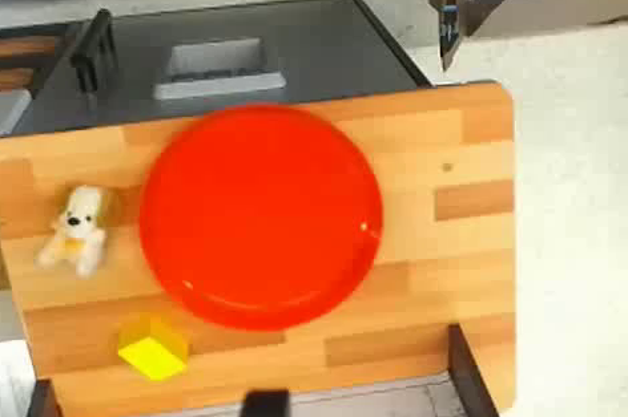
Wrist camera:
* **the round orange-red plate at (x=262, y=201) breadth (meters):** 0.18
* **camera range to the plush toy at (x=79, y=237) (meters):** 0.70
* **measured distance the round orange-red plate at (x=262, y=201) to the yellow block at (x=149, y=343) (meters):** 0.13
